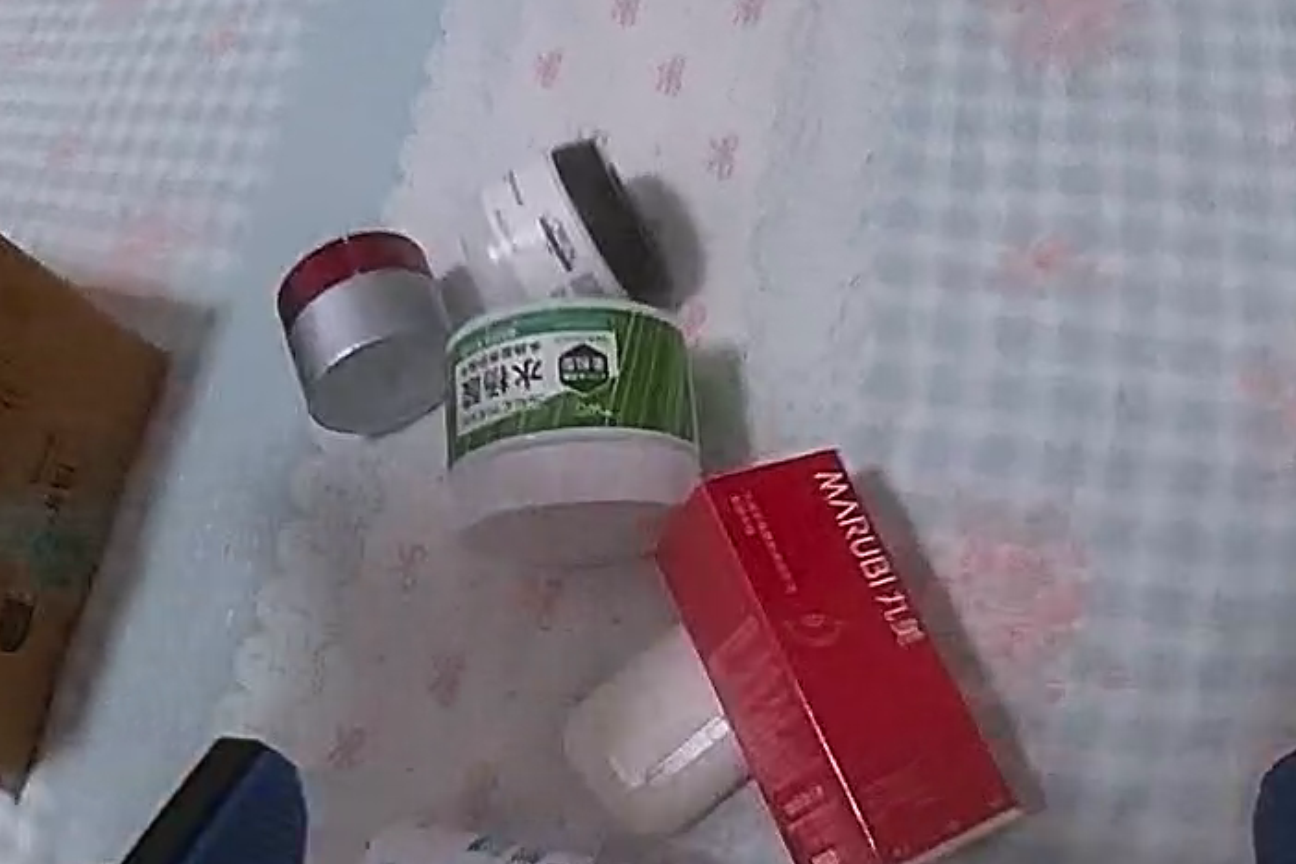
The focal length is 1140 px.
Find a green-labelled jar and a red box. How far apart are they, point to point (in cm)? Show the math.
Green-labelled jar: at (567, 403), depth ≈ 29.6 cm
Red box: at (835, 671), depth ≈ 27.4 cm
Gap across the image ≈ 9.5 cm
Depth gap = 29.6 - 27.4 = 2.2 cm
Straight-line distance = sqrt(gap across the image^2 + depth gap^2) = sqrt(9.5^2 + 2.2^2) = 9.8 cm
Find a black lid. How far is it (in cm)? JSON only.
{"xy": [567, 228], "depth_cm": 33.1}
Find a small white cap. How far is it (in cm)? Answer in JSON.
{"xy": [650, 744], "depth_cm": 30.2}
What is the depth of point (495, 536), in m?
0.312
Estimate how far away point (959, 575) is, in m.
0.318
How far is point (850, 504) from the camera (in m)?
0.297
